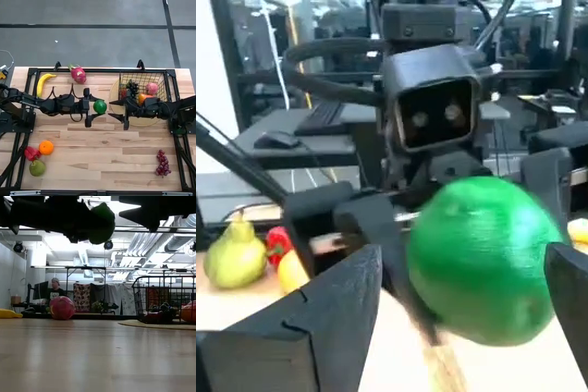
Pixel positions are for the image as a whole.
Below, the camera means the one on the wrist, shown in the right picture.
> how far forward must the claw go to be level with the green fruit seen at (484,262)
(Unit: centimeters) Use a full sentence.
Moving straight along its axis, the tool tip reaches the level of the green fruit seen at (484,262) after 2.2 centimeters.
